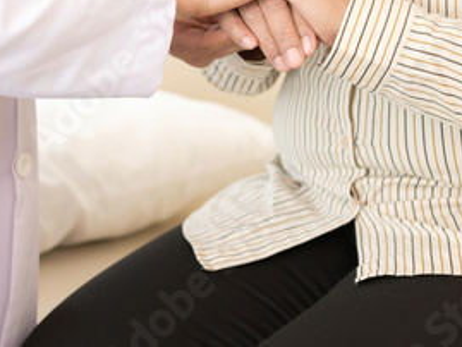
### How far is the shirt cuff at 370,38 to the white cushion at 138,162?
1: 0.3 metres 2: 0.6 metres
2

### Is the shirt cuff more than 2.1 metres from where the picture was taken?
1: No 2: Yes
1

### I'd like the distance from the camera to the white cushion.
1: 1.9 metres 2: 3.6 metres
1

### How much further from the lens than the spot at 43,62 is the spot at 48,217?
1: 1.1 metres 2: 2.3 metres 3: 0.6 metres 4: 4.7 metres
3

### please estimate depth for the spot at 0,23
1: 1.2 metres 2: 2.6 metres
1

